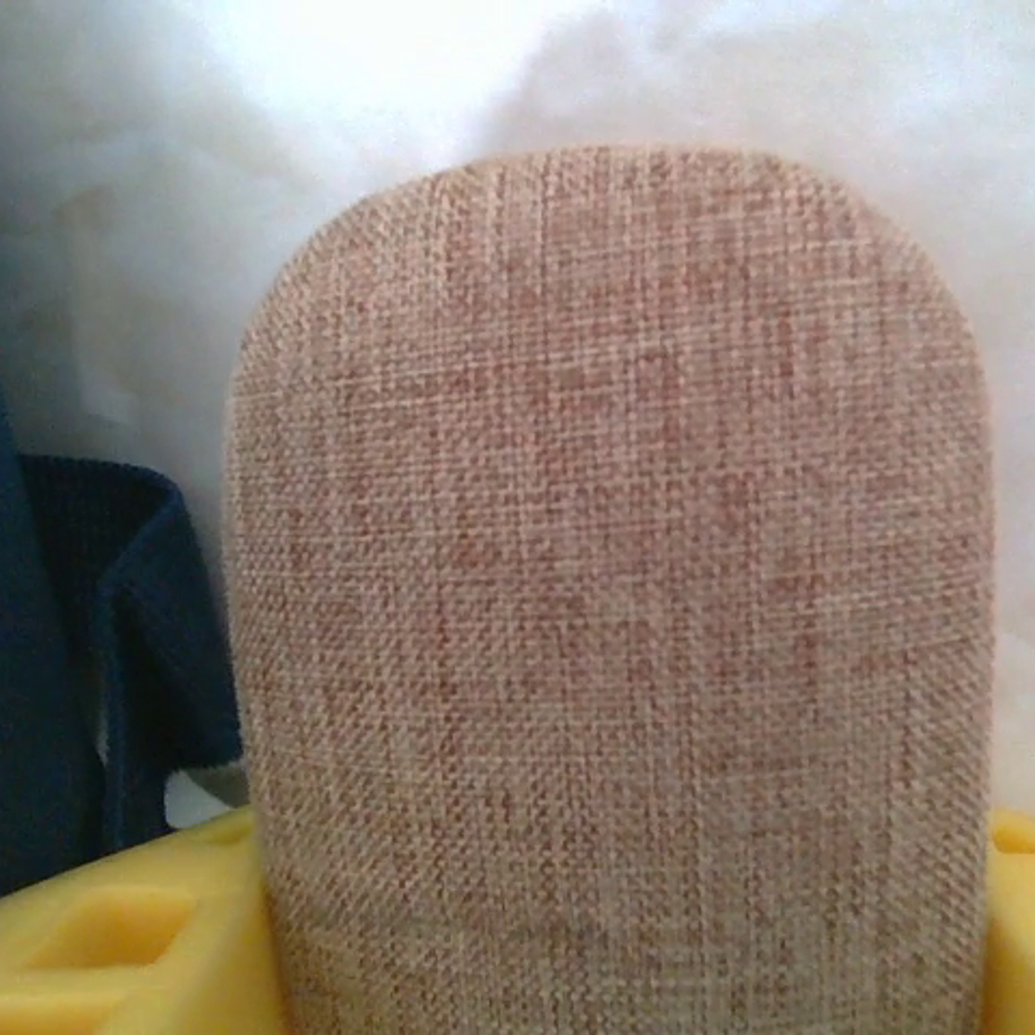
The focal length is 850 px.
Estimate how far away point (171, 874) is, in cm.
7.3
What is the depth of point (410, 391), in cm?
6.1
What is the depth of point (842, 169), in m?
0.083
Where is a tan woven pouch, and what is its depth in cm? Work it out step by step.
Pixel: (613, 606)
Opposite edges: (231, 591), (990, 591)
Size in the image = 990 - 231 = 759 px
Real size ≈ 5.7 cm
Distance = focal length · real size / size in the image = 850 · 5.7 / 759 = 6.4 cm
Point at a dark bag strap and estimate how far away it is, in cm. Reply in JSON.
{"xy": [139, 626], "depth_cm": 8.8}
